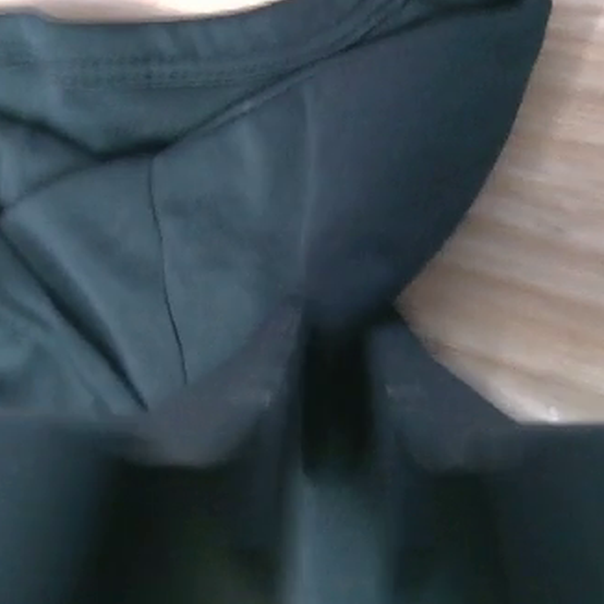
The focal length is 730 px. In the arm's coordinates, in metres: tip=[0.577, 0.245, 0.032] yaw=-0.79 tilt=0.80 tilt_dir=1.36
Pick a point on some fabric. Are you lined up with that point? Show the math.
Fabric: at (89, 204)
Going straight down, the gripper lands at: (351, 298)
Gap right in the picture: about -0.064 m
Gap up in the picture: about 0.016 m
Picture right, in the arm's axes = (cos(yaw), sin(yaw)) = (cos(-0.79), sin(-0.79)) = (0.704, -0.710)
Picture up, in the arm's axes = (-sin(yaw), cos(yaw)) = (0.710, 0.704)
Move = gap right * picture right + gap up * picture up = -0.064 * (0.704, -0.710) + 0.016 * (0.710, 0.704) = (-0.034, 0.057) m
Target = tip + move = (0.577, 0.245) + (-0.034, 0.057) = (0.543, 0.302) m
Length of the move = sqrt((-0.034)^2 + 0.057^2) = 0.066 m
Lined up (within 0.02 m)? 0.066 >= 0.02, so no
